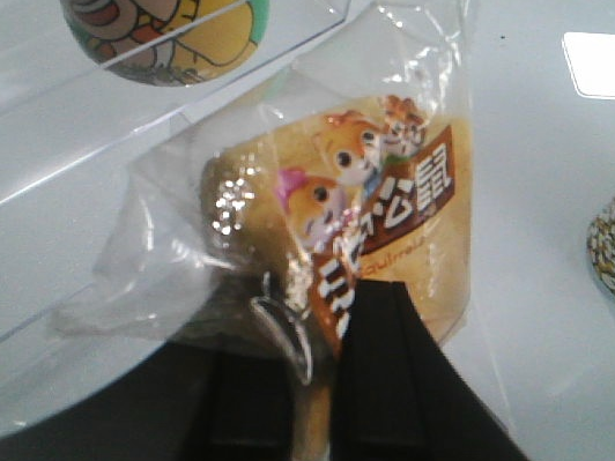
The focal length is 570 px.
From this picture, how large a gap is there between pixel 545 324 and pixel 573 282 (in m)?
0.039

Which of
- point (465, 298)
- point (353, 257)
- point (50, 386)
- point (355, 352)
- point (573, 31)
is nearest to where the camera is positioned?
point (355, 352)

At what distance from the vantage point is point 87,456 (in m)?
0.066

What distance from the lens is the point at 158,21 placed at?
154 mm

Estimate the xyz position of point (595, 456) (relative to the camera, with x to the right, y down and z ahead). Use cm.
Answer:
(16.4, 12.8, 33.1)

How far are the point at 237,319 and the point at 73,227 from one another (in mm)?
302

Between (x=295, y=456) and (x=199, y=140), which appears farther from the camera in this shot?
(x=199, y=140)

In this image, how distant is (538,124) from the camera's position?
44.0 cm

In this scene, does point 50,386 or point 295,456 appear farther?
point 50,386

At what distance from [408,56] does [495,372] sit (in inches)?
9.89

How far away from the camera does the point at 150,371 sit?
8.7 centimetres

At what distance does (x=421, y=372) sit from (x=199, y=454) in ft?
0.113

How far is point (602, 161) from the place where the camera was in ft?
1.399

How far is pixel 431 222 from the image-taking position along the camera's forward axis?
0.145 metres

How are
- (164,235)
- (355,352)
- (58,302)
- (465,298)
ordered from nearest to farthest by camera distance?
(355,352)
(164,235)
(465,298)
(58,302)

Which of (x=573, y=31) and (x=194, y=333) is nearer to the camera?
(x=194, y=333)

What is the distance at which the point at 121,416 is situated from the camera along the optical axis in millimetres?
74

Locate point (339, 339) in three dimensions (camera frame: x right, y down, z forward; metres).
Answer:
(0.006, 0.019, 0.101)

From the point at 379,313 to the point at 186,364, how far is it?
3.5cm

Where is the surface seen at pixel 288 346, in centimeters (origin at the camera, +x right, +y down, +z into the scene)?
(-0.3, 1.9, 9.5)

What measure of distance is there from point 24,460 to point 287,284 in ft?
0.162

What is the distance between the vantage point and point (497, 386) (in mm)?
345

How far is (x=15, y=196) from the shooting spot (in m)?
0.374
